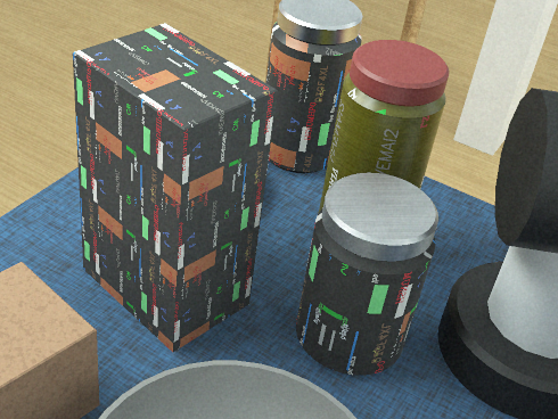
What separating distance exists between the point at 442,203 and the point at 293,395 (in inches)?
10.23

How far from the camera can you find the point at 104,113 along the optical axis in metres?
0.42

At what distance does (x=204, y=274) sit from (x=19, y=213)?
0.18 m

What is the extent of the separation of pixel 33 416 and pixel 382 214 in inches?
8.16

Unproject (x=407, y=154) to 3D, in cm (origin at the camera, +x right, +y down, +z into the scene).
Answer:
(7.7, -3.3, 48.2)

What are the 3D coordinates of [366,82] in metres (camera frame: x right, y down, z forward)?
(0.050, -0.074, 0.463)

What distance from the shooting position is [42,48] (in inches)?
97.28

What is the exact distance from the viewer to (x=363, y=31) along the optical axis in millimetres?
2821

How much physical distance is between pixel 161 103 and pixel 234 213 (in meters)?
0.08

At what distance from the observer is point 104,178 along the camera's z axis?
448mm

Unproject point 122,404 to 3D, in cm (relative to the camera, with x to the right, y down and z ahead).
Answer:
(-7.7, 9.6, 38.9)

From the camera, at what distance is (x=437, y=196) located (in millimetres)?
629

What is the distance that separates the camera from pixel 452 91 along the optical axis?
2.55 meters

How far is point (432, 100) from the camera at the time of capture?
0.47 m

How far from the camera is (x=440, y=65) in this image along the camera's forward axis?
47.7 centimetres

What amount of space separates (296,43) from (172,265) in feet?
0.69

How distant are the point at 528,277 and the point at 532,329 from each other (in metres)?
0.03

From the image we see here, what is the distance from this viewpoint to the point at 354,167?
494 millimetres
